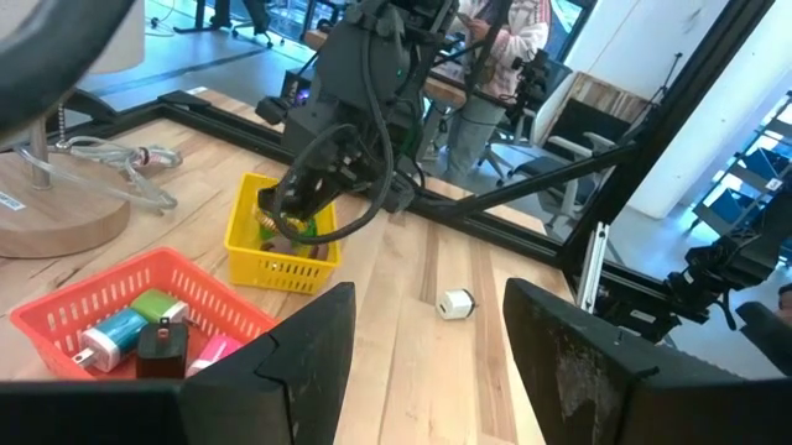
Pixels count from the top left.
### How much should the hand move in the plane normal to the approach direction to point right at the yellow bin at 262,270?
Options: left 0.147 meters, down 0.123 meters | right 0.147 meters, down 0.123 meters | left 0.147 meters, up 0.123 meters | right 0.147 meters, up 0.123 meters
left 0.147 meters, down 0.123 meters

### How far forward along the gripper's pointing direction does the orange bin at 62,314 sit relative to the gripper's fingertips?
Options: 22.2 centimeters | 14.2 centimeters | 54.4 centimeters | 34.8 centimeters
14.2 centimeters

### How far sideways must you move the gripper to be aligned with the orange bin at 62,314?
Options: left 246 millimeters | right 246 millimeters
left 246 millimeters

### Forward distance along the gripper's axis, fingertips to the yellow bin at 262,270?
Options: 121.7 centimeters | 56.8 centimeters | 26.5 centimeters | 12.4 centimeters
26.5 centimeters

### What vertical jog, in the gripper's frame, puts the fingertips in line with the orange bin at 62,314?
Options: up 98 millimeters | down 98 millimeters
down 98 millimeters

